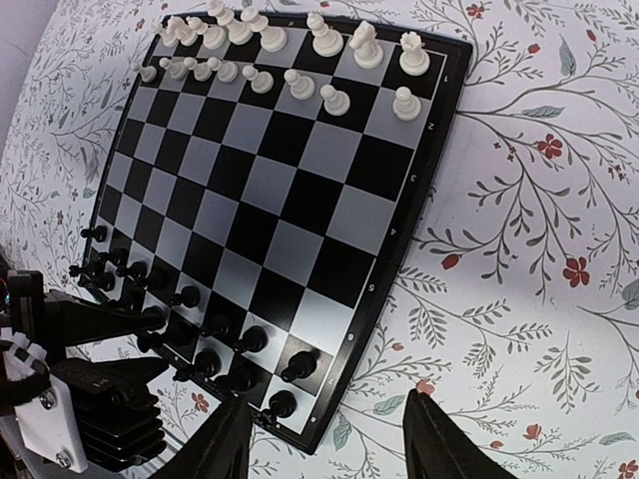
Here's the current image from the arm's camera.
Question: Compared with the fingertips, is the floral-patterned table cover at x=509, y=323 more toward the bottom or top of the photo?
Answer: top

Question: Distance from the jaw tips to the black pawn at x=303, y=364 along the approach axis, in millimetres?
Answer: 83 millimetres

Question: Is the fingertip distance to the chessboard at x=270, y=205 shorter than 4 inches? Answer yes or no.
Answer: no

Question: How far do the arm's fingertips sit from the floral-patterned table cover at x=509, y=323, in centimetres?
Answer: 13.5 centimetres

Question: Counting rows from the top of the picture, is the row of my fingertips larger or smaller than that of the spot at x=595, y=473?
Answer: smaller

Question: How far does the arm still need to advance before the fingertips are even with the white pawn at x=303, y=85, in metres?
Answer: 0.153 metres

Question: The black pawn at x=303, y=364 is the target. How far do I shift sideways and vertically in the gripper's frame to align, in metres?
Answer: 0.012 metres to the left and 0.066 metres down

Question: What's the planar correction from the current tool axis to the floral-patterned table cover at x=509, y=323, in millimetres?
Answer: 109 millimetres to the right and 32 millimetres down

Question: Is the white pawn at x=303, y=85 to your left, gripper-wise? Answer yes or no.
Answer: yes

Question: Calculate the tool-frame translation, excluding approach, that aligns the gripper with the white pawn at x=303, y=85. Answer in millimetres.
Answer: 12 millimetres to the left and 89 millimetres up

